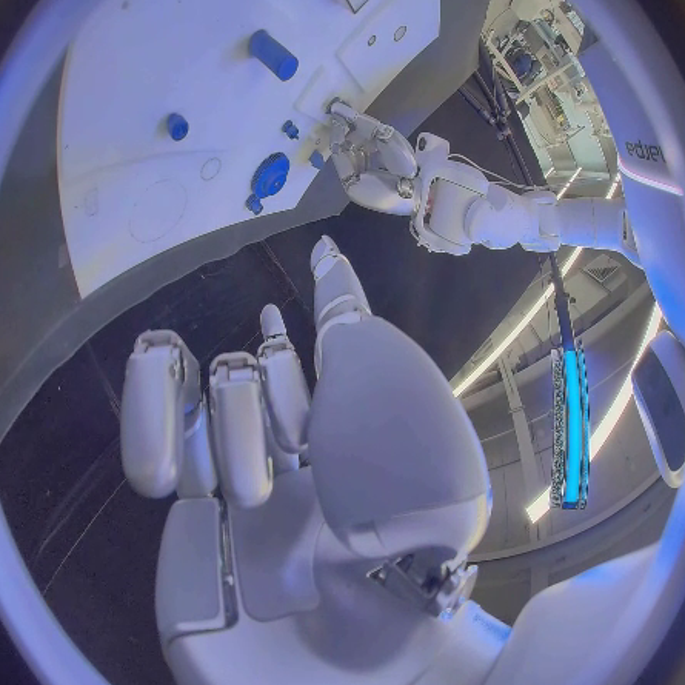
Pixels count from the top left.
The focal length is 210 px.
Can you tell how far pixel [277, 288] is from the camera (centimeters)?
88
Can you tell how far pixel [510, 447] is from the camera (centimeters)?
209
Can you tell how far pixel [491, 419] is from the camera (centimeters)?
222
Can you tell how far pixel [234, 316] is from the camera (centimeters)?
74
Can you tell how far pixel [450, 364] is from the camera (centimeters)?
127
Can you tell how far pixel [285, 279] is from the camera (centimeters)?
90
